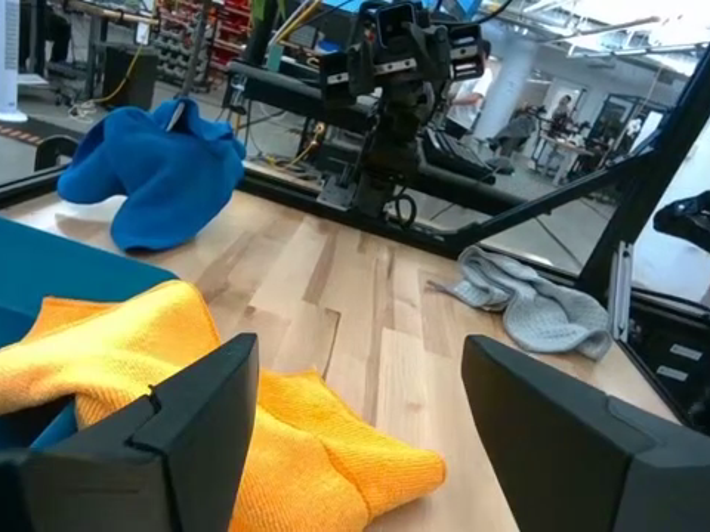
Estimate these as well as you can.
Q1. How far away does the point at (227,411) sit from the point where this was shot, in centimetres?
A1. 7.9cm

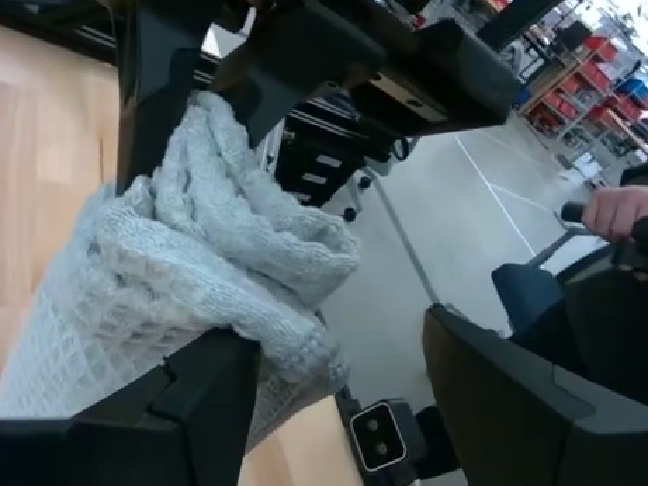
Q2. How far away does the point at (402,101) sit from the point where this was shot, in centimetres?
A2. 16.4cm

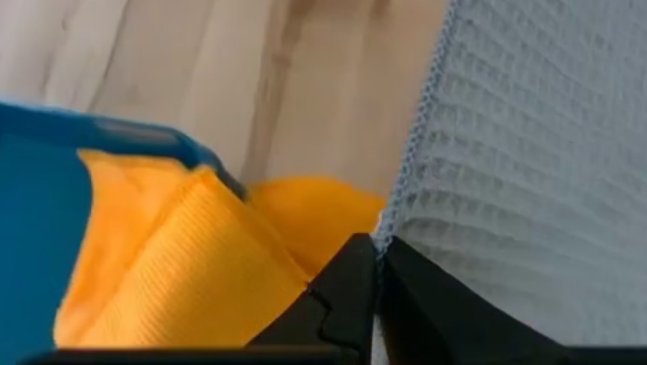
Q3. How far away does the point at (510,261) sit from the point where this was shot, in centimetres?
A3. 14.5cm

